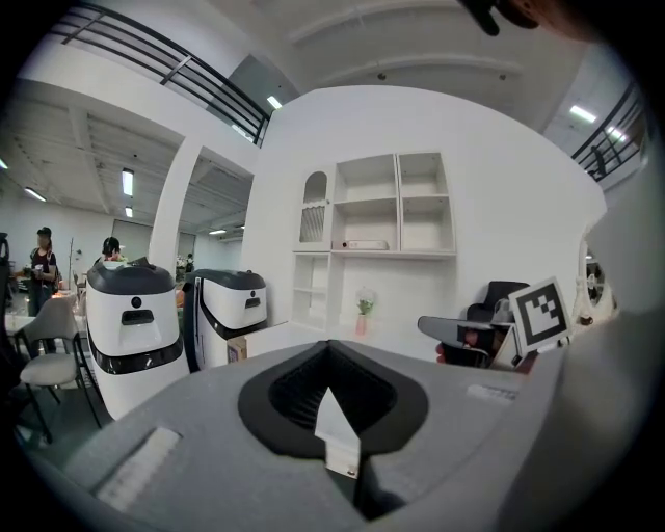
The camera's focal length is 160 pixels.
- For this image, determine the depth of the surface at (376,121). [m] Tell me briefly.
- Close to 1.175 meters.
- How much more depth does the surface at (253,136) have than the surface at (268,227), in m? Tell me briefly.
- My estimate is 0.292 meters.
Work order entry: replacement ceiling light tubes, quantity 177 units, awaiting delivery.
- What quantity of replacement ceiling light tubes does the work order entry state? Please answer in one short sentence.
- The work order entry states a quantity of 177 units.
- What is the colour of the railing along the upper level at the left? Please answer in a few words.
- Black
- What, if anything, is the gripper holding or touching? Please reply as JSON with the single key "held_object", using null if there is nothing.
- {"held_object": null}
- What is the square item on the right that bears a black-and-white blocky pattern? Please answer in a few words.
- A fiducial marker
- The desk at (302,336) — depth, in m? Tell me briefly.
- About 0.897 meters from the camera.
